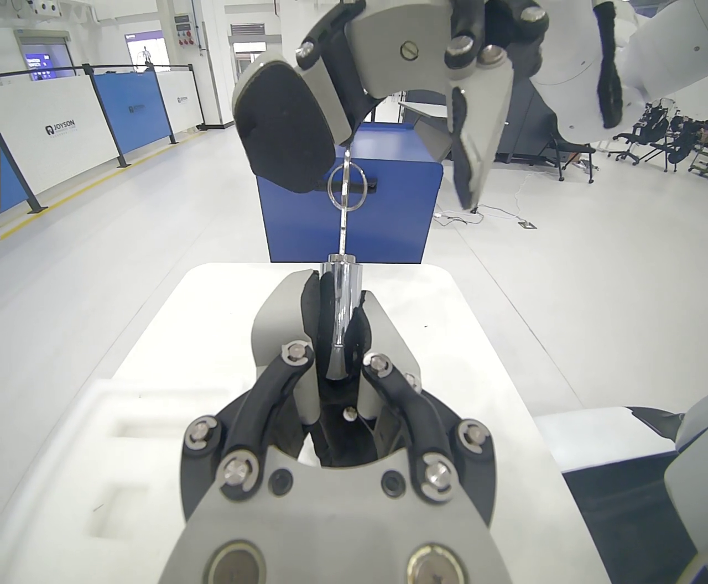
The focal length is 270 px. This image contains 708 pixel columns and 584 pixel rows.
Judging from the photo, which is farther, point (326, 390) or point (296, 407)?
point (326, 390)

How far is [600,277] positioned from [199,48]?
6394 mm

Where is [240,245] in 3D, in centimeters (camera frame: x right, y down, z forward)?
(-70.4, -37.2, 188.7)

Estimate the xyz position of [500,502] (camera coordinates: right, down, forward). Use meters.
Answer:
(0.174, 0.222, 0.269)

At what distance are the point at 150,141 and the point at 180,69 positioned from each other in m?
1.67

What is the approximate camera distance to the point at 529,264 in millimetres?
1823

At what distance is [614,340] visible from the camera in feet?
4.22

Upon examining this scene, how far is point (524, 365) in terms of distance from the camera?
117.3 cm

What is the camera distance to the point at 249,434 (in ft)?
0.22

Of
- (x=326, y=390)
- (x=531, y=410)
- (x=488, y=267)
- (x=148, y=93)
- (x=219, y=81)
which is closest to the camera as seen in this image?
(x=326, y=390)

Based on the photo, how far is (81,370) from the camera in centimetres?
107.0

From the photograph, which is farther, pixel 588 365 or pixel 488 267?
pixel 488 267

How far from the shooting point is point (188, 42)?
411.2cm

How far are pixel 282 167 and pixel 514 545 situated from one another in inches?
15.22

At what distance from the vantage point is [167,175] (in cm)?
311.0

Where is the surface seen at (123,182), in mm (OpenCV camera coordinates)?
(-2514, -1345, 2953)

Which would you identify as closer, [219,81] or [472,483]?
[472,483]

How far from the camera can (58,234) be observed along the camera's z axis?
6.507 feet

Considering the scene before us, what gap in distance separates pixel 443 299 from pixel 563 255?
6.753 feet

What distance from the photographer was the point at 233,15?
16.066 ft

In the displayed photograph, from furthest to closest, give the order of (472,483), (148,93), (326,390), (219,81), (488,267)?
(219,81)
(148,93)
(488,267)
(326,390)
(472,483)

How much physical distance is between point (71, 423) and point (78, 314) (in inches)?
58.24

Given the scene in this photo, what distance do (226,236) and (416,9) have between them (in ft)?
6.91
